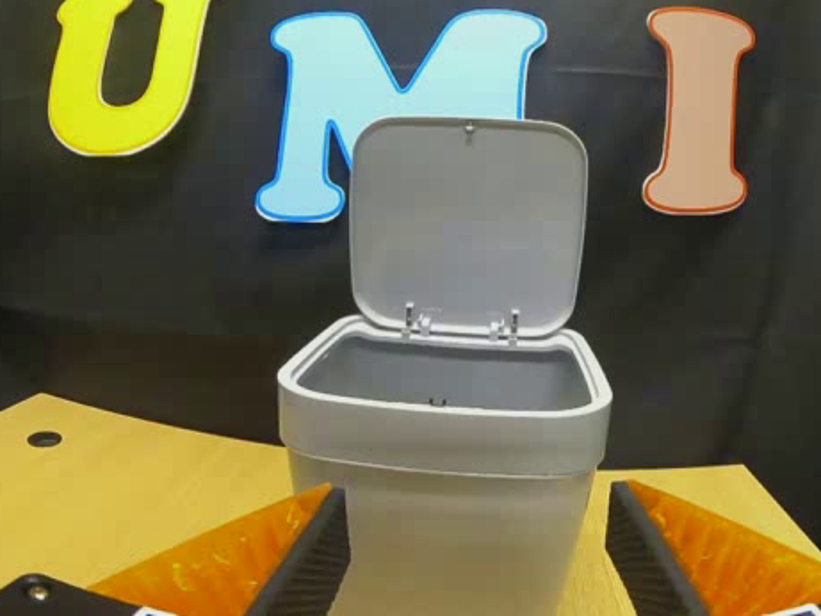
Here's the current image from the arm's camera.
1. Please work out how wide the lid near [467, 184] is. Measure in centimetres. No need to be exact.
Edge to edge, the lid near [467, 184] spans 20 centimetres.
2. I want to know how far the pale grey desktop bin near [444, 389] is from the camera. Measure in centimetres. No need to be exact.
The depth of the pale grey desktop bin near [444, 389] is 50 centimetres.
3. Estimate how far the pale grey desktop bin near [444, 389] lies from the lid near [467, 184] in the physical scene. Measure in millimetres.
The straight-line distance between the lid near [467, 184] and the pale grey desktop bin near [444, 389] is 209 millimetres.
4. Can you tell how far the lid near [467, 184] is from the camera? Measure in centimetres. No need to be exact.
The camera is separated from the lid near [467, 184] by 46 centimetres.
